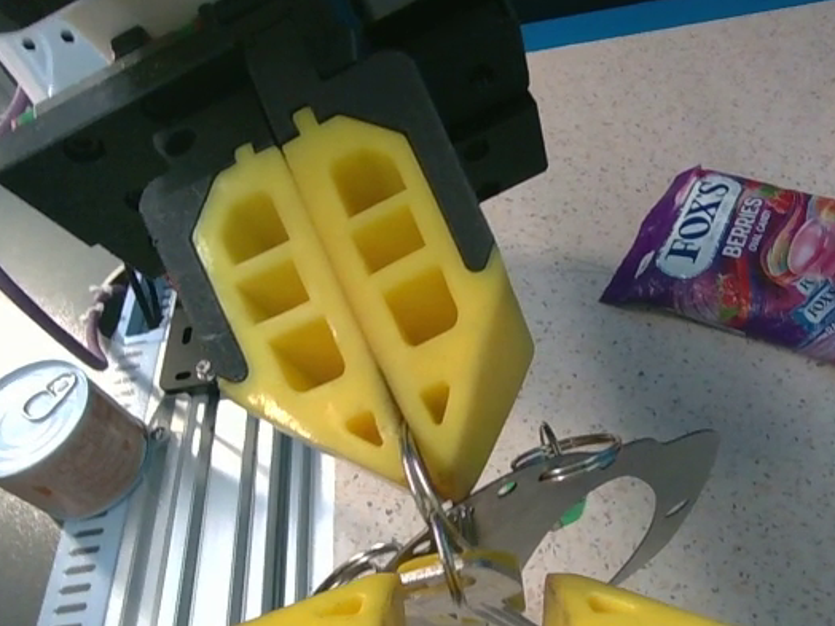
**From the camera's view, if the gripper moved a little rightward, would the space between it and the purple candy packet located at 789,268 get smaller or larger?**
smaller

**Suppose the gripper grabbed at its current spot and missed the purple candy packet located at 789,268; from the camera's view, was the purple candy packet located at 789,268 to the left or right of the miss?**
right

